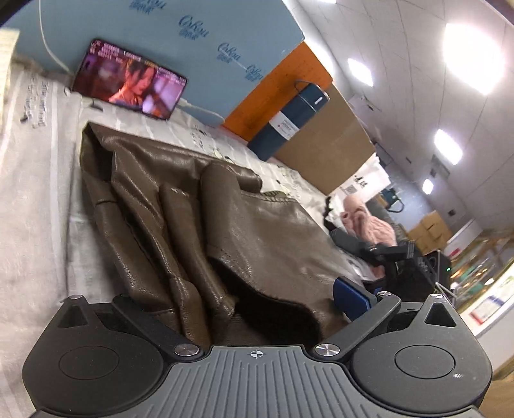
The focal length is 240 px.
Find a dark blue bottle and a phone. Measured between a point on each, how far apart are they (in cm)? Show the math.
Dark blue bottle: at (289, 122), depth ≈ 51.9 cm
Phone: at (128, 87), depth ≈ 23.5 cm
Gap in the image plane ≈ 24.1 cm
Depth gap = 51.9 - 23.5 = 28.4 cm
Total distance = √(gap in the image plane² + depth gap²) = √(24.1² + 28.4²) = 37.2 cm
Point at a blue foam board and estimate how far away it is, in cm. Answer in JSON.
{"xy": [180, 42], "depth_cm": 25.0}
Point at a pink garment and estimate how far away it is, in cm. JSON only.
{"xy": [369, 228], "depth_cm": 51.5}
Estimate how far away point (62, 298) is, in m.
0.082
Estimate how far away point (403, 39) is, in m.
1.906
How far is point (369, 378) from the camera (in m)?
0.045
